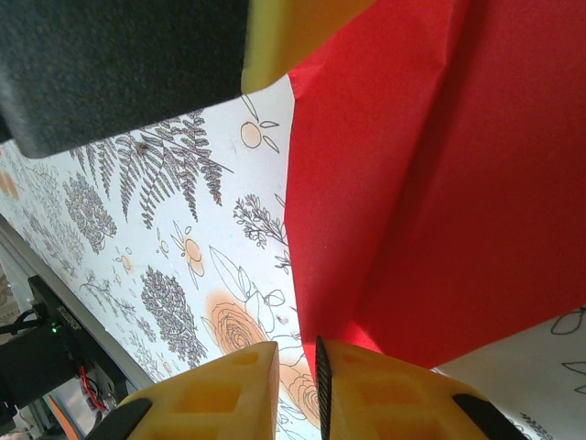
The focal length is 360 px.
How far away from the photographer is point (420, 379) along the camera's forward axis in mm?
68

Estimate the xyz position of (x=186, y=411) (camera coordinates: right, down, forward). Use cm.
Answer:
(-1.9, 3.4, 6.3)

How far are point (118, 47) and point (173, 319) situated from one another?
17.3 cm

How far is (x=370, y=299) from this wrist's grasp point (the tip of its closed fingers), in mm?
24

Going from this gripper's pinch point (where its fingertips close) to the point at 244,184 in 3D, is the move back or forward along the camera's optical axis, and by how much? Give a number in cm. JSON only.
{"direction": "forward", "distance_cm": 2.3}

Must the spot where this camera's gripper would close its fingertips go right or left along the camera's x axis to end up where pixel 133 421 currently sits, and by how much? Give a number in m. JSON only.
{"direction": "left", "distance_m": 0.027}

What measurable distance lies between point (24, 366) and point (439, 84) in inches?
15.99

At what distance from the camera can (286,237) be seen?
11.2 centimetres

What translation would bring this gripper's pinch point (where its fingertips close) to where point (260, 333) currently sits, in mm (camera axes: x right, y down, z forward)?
(-15, 9, 48)

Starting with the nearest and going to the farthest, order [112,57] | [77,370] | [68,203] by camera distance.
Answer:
[112,57], [68,203], [77,370]

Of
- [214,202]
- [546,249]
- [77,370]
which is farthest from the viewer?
[77,370]

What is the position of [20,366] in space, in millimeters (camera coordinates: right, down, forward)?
(-249, 133, 320)

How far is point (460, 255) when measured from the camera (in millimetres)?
77

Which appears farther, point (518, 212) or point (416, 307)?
point (416, 307)

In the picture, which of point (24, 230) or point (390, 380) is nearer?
point (390, 380)

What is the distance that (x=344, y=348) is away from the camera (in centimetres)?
8.3

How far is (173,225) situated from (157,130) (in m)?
0.041

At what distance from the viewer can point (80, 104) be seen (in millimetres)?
48

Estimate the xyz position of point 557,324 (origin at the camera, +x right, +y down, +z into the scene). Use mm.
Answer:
(51, 21, 70)

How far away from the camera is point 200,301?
6.50 inches

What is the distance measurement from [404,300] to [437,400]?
0.031 meters

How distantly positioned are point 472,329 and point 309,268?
4.5cm

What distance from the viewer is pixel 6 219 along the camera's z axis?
41.7 centimetres

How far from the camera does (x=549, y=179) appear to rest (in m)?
0.062

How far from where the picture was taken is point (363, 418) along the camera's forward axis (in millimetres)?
56

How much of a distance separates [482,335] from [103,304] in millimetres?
275

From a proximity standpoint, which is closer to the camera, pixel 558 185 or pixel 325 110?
pixel 558 185
